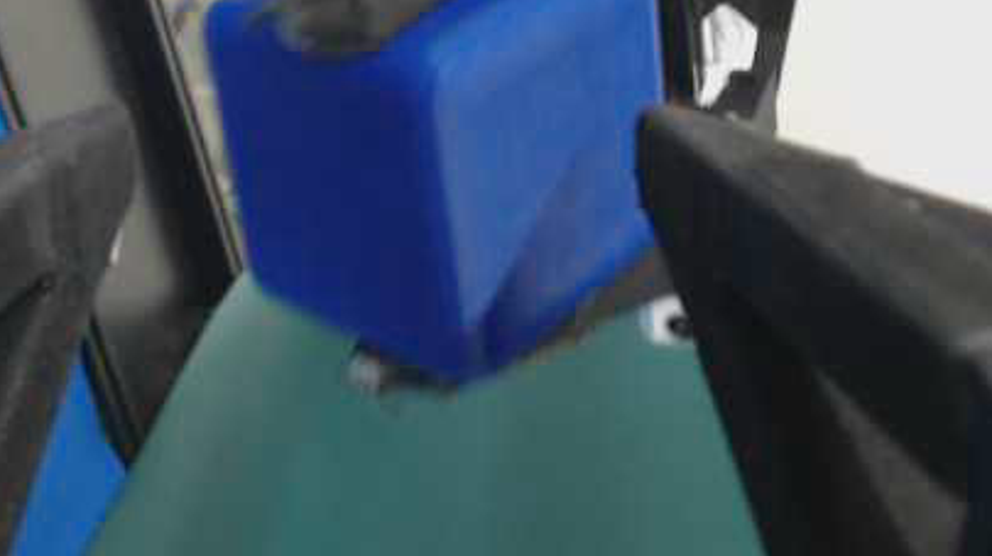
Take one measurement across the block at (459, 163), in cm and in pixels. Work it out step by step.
Real span: about 4.1 cm
Edge pixels: (431, 13), (497, 367)
Apparent span = sqrt((497 - 431)^2 + (367 - 13)^2) = 360 px
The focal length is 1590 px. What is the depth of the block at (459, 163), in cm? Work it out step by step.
Distance = focal length * real span / apparent span = 1590 * 4.1 / 360 = 18.1 cm
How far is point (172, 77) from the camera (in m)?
0.81
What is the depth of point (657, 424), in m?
0.73
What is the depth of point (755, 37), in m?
0.27
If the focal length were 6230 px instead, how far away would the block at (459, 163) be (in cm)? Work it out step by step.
Distance = focal length * real span / apparent span = 6230 * 4.1 / 360 = 71.0 cm
